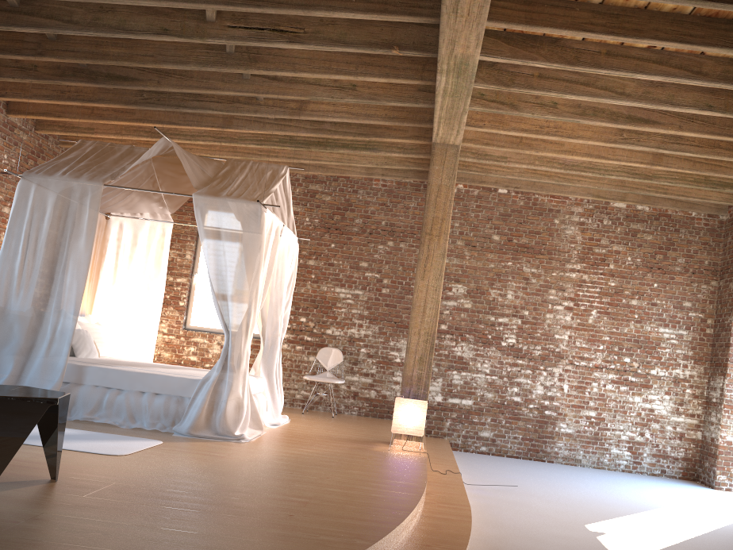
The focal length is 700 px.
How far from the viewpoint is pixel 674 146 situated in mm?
7299

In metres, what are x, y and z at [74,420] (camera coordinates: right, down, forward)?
(-2.54, 1.28, 6.23)

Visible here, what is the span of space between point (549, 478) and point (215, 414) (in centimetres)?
411

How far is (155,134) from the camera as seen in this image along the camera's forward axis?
896 cm

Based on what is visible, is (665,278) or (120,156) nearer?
(120,156)

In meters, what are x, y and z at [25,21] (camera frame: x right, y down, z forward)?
(-2.77, -2.05, 6.04)

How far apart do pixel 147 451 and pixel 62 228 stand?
2.44 m

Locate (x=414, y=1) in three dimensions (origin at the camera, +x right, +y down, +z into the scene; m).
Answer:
(0.35, -1.97, 5.21)

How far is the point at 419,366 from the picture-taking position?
7005 millimetres

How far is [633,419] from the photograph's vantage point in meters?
9.30

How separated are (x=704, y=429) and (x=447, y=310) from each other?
3.87 meters

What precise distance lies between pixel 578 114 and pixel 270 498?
4.76 m

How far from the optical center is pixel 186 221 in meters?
10.1

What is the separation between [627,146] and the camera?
7339 mm

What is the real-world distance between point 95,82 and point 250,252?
2483 mm

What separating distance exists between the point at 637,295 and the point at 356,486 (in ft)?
20.5

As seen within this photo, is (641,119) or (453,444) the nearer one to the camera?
(641,119)

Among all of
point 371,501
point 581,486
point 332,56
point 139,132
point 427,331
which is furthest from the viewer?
point 139,132

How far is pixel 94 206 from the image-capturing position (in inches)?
255

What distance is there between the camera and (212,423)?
19.9 feet

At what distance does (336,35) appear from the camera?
230 inches

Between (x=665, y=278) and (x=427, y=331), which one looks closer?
(x=427, y=331)

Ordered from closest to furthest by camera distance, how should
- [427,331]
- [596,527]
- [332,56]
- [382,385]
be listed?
[596,527] → [332,56] → [427,331] → [382,385]
